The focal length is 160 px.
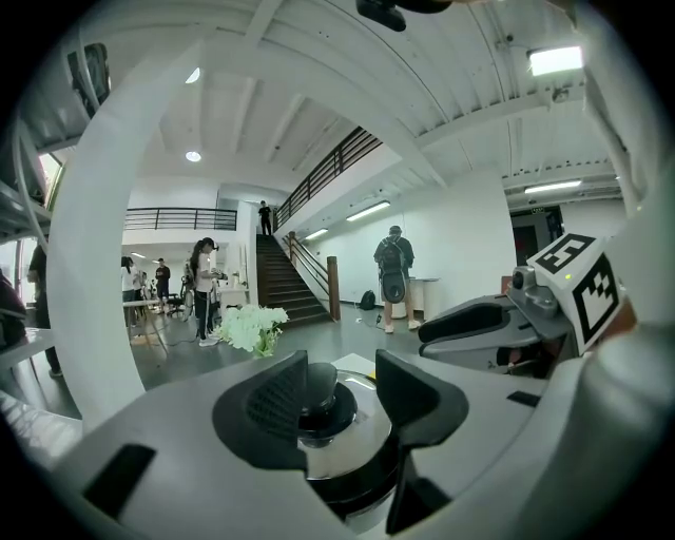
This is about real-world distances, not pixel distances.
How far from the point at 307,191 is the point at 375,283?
119.67 inches

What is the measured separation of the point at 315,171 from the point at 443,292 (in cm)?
407.4

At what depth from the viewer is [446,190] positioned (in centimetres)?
245.1

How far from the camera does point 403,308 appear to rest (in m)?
2.92

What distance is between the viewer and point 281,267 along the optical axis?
4.33 metres

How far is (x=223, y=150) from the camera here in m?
4.62

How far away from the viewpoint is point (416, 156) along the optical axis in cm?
169.3

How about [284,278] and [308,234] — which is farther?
[308,234]

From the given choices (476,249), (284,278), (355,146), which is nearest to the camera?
(476,249)

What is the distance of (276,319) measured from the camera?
0.38 m

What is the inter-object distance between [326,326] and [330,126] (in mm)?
6059

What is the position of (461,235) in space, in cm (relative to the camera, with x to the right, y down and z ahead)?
(209.6, -64.6, 234.4)

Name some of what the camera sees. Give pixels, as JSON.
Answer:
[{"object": "knob", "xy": [317, 386]}]

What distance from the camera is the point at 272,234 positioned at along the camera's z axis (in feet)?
21.06

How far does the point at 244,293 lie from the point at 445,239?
3559 mm

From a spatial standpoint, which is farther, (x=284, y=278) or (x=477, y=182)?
(x=284, y=278)

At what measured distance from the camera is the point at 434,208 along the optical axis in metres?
2.69

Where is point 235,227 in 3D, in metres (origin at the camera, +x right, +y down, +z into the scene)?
(-4.063, -1.774, 5.423)
